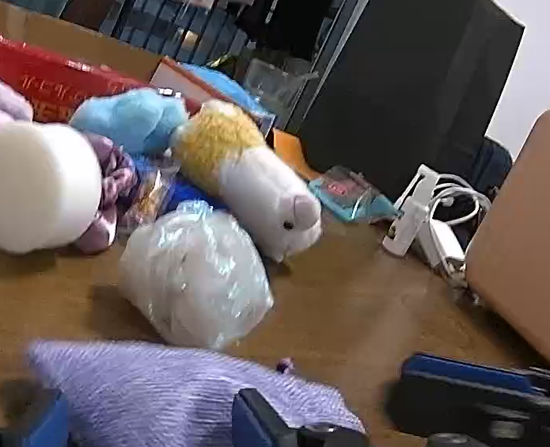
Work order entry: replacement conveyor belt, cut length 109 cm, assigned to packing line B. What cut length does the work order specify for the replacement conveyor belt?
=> 109 cm
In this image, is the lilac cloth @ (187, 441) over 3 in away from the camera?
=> yes
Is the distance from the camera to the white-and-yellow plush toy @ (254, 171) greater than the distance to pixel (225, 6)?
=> no
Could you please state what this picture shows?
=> The picture shows a brown tabletop holding soft toys, a bundle of clear plastic, a purple fabric item and assorted other objects, with parts of a gripper visible at the lower edge.
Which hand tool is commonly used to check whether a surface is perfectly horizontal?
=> A spirit level
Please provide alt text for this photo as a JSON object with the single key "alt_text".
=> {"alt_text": "A cluttered brown tabletop with plush toys, a crumpled translucent plastic bundle, a purple cloth and a white cable."}
